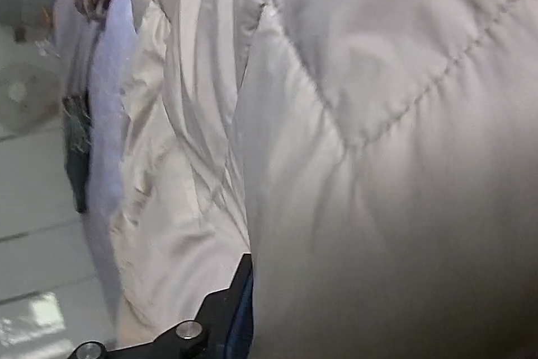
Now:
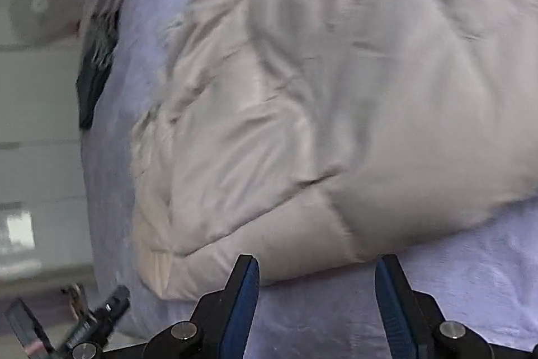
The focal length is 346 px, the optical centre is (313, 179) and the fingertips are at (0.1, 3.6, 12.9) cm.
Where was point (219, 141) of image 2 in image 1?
[169, 257]
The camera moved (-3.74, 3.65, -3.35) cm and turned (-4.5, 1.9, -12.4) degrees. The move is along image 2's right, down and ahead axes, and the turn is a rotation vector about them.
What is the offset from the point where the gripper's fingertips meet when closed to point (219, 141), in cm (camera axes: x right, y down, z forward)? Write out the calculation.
Same point in image 1: (169, 257)
Lens distortion: too large to triangulate
Estimated depth: about 23.2 cm
Right of the camera: about -6.5 cm
Down from the camera: about -2.6 cm
From the fingertips = (right, down, depth) - fingertips = (-6.5, -2.6, 23.2) - (0.1, 3.6, 12.9) = (-6.6, -6.2, 10.3) cm
Is that point where the fingertips would close? no
